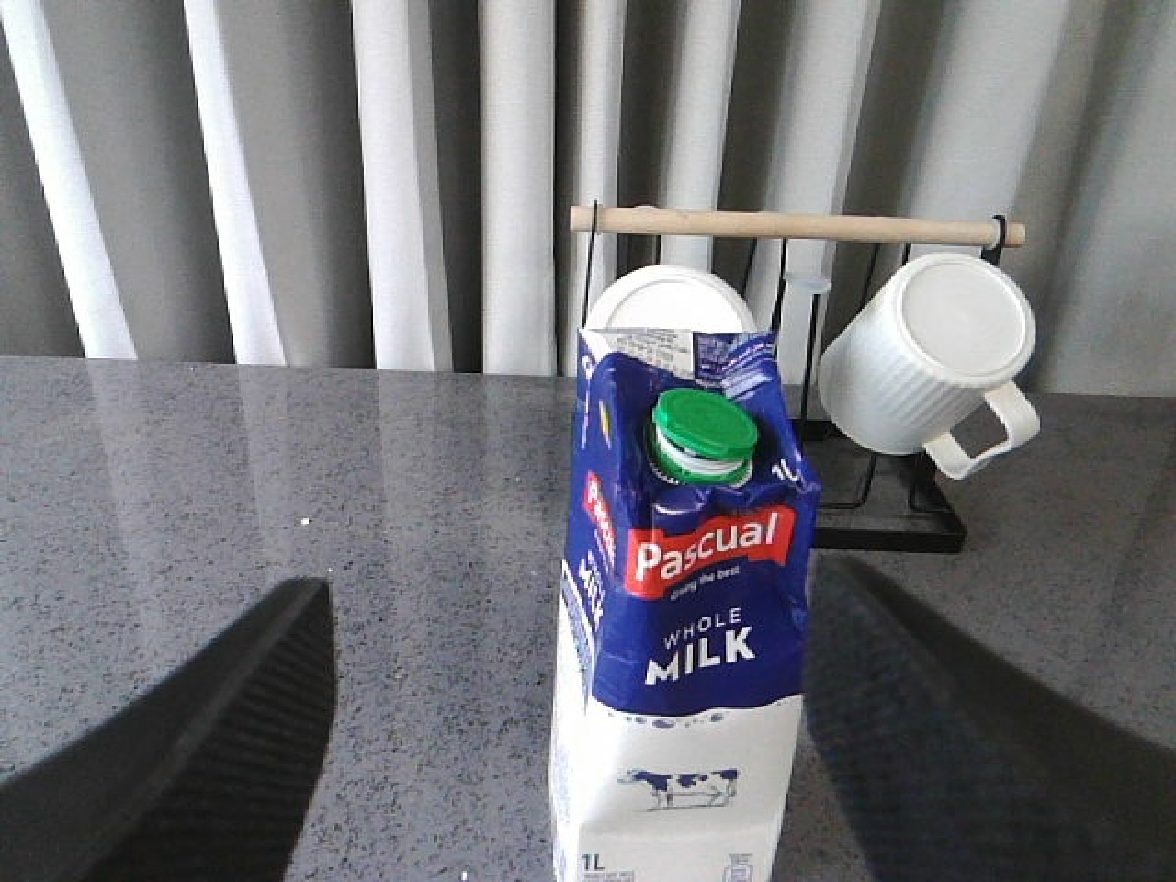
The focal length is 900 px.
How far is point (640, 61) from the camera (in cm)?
60.1
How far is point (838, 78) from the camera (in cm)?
60.1
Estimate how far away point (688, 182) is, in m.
0.622
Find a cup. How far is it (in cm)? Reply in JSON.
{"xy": [941, 340], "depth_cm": 43.8}
